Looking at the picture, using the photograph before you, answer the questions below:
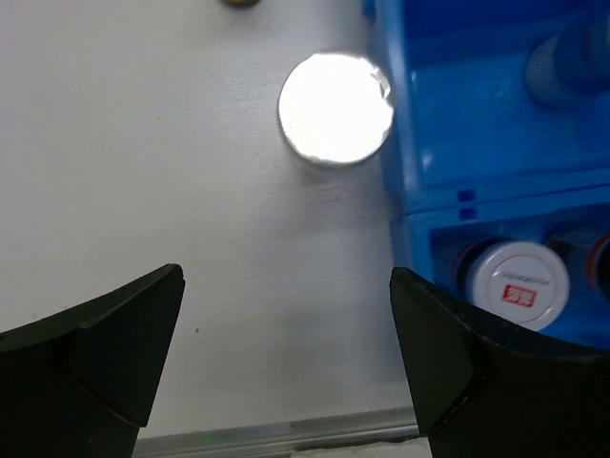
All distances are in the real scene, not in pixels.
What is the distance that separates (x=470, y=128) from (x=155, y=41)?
283 millimetres

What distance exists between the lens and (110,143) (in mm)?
331

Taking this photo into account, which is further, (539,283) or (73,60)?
(73,60)

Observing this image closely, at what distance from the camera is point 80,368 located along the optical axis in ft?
0.27

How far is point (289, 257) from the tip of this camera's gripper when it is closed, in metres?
0.19

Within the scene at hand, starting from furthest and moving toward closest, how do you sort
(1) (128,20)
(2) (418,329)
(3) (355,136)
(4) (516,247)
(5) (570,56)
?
(1) (128,20) > (5) (570,56) > (4) (516,247) > (3) (355,136) > (2) (418,329)

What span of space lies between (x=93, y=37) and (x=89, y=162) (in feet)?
0.35

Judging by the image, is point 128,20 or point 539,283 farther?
point 128,20

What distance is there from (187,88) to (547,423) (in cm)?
33.8

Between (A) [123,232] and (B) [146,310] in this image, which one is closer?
(B) [146,310]

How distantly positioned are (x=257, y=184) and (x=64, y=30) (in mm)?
215

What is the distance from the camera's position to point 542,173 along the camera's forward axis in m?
0.32

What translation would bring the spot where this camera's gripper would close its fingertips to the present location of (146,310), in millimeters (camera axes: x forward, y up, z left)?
(-33, -8, 42)

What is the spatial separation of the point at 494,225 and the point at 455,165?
0.210 ft

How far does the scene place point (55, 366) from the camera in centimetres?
7.4

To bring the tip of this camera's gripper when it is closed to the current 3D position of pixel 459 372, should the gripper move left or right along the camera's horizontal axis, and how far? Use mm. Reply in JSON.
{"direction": "right", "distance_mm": 43}

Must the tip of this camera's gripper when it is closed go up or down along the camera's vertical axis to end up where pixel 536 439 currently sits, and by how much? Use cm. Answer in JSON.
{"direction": "down", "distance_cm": 1.8}

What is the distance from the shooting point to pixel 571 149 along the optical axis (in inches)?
12.68

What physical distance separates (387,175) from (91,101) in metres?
0.27

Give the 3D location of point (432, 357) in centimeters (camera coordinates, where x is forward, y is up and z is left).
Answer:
(10.3, -3.4, -3.7)

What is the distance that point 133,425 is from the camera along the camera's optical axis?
0.11 metres

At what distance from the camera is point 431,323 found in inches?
4.11

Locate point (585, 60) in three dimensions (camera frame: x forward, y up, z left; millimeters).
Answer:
(251, 117, -195)

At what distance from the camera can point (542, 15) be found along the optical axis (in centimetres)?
30.7

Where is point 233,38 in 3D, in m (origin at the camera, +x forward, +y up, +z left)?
(0.321, 0.167, 0.055)

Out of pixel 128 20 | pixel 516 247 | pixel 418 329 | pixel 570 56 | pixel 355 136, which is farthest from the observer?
pixel 128 20

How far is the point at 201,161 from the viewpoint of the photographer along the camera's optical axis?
0.33m
